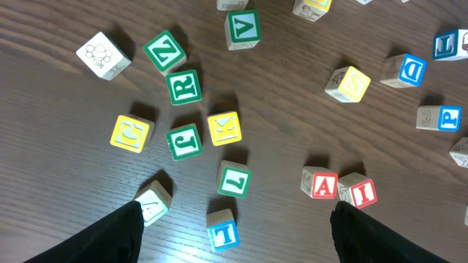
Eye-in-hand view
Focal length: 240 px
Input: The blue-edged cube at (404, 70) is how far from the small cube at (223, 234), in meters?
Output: Somewhere around 0.267 meters.
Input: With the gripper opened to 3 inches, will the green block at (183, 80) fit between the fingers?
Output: yes
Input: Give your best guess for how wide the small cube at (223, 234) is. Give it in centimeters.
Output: 2.9 centimeters
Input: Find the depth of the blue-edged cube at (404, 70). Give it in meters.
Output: The camera is 0.261 meters from the blue-edged cube at (404, 70).
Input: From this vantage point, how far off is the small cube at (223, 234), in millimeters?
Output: Roughly 249 millimeters.
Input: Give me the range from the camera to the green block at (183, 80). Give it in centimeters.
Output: The depth is 22.8 centimeters.
